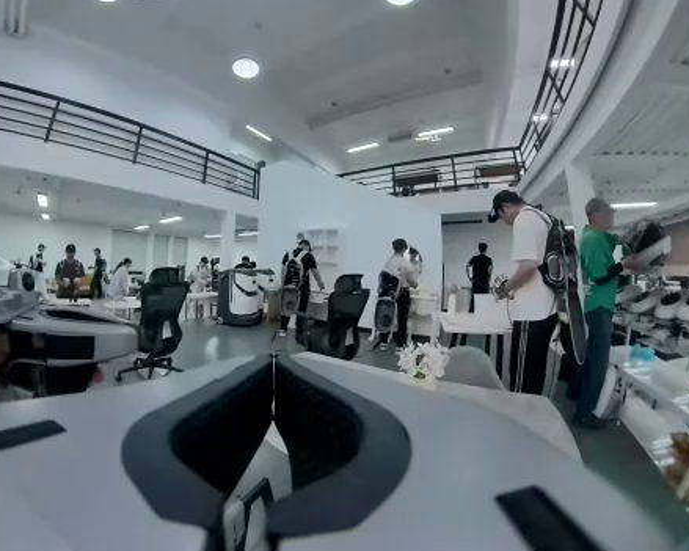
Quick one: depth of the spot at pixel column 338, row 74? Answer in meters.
4.70 metres
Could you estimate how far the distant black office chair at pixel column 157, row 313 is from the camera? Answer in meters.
1.68 metres
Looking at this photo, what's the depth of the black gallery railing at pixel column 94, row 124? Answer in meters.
1.90 metres
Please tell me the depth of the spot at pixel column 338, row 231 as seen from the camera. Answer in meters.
4.38 metres
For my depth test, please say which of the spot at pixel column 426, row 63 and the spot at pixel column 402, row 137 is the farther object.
The spot at pixel column 402, row 137
